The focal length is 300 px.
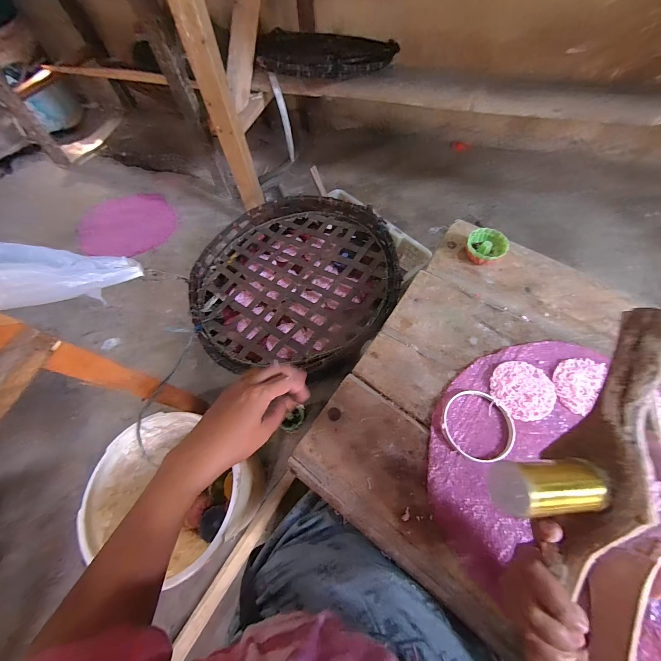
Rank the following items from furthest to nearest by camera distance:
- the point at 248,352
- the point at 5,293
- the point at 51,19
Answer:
1. the point at 51,19
2. the point at 248,352
3. the point at 5,293

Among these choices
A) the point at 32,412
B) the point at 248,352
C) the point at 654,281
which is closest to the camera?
the point at 248,352

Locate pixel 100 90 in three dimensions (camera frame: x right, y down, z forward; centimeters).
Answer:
(-119.8, -125.1, 154.9)

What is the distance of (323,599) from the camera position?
0.325m

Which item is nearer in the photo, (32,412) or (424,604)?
(424,604)

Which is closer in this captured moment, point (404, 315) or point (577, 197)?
point (404, 315)

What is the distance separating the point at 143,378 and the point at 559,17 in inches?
57.19

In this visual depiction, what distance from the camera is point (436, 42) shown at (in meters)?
1.052

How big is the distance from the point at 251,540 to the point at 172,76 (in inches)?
45.07

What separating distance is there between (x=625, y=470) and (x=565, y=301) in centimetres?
34.3

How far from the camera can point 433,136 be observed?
1219 millimetres

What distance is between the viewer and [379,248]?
2.067ft

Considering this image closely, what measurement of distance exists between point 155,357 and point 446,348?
2.546 feet

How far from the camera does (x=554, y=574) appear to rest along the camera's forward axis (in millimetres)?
234

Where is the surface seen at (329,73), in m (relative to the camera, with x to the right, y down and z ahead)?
(-0.002, -0.612, 0.709)

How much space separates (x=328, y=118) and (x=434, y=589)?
1.543 metres

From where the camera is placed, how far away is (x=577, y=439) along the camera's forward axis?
0.758ft

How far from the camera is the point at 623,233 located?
955 millimetres

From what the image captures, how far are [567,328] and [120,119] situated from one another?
2.036 m

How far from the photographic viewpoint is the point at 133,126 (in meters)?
1.276

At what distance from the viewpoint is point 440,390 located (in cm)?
41.8

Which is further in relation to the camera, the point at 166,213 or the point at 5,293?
the point at 166,213

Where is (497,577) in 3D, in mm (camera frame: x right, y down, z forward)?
(181, 266, 321)
